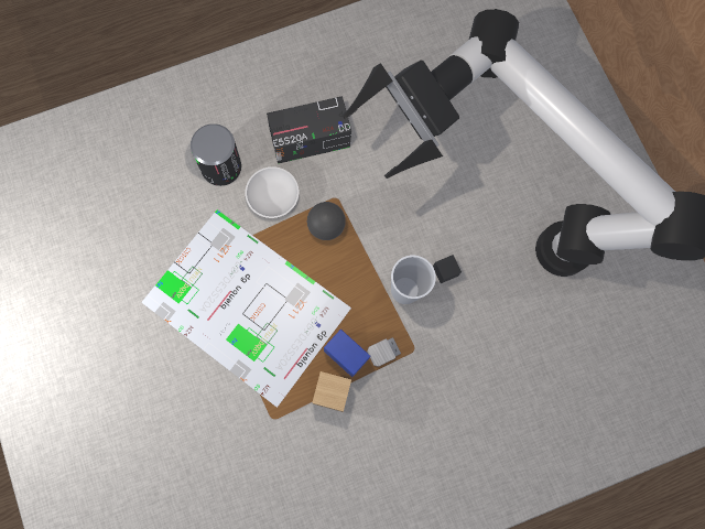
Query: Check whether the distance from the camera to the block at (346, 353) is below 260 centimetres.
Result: yep
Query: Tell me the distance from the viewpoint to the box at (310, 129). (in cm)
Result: 120.3
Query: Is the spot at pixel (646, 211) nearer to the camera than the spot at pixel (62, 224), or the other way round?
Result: spot at pixel (646, 211)
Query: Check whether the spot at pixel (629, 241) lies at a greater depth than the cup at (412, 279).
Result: nope
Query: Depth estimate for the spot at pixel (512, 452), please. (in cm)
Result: 116.9
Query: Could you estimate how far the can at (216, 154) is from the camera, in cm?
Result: 114.9
